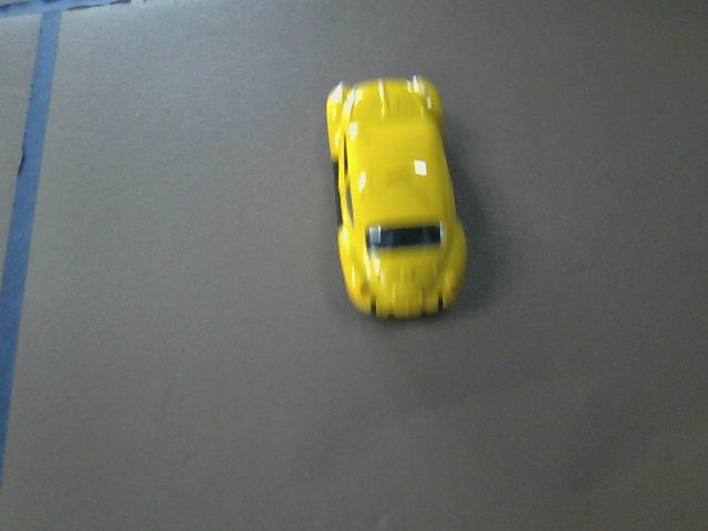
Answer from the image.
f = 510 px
> Looking at this photo, what's the depth of point (496, 284) (inches)? Roughly is fine. Leave out the unit.
8
> Need depth of point (324, 18) from the camera. (Unit: inches) Roughly is fine. Leave out the unit.
10
> Camera distance of point (699, 54) (inches)? Roughly is fine. Leave out the unit.
9
> what is distance of point (73, 31) to the camera
(Unit: inches) Roughly is fine. Leave out the unit.
10
> Please report the distance between the lens and point (219, 131). (Unit: inches) Roughly is fine. Leave out the unit.
9
> Judging from the image, how far is point (699, 54) from point (113, 73) (inches)? Roughly is fine. Leave out the unit.
11
